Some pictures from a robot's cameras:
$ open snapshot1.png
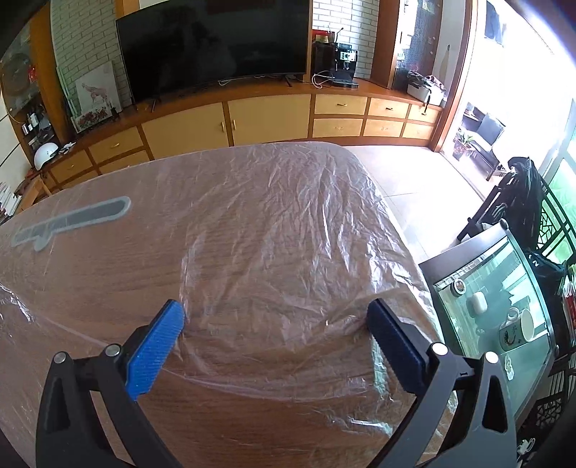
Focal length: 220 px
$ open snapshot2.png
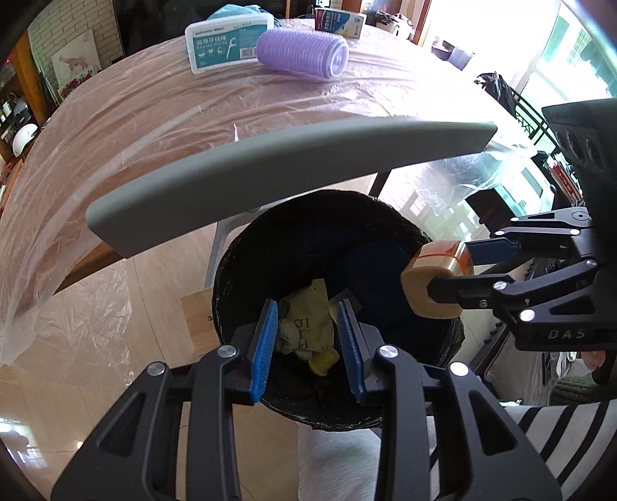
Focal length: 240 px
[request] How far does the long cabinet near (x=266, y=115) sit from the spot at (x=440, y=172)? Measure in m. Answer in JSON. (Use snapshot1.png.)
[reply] {"value_m": 1.58}
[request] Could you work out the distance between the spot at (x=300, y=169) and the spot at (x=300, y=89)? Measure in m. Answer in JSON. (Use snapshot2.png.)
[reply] {"value_m": 0.09}
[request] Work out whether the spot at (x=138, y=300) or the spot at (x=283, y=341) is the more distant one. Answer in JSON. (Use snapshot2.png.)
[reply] {"value": "spot at (x=138, y=300)"}
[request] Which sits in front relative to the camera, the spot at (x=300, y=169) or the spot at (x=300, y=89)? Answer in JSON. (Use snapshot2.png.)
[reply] {"value": "spot at (x=300, y=169)"}
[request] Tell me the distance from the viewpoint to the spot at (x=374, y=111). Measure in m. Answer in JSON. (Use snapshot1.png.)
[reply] {"value_m": 1.41}
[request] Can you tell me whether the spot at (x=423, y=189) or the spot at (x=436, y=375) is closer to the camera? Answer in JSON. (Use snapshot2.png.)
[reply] {"value": "spot at (x=436, y=375)"}
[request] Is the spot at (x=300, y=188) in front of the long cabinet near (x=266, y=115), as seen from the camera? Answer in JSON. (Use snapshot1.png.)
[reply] {"value": true}
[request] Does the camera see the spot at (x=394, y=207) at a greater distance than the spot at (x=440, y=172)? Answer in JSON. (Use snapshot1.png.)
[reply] {"value": false}
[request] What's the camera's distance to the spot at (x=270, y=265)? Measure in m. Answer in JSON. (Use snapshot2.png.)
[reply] {"value_m": 0.27}
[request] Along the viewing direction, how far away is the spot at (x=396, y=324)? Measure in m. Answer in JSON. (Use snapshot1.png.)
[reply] {"value_m": 0.08}
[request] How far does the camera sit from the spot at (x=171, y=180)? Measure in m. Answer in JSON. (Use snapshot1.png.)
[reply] {"value_m": 0.20}
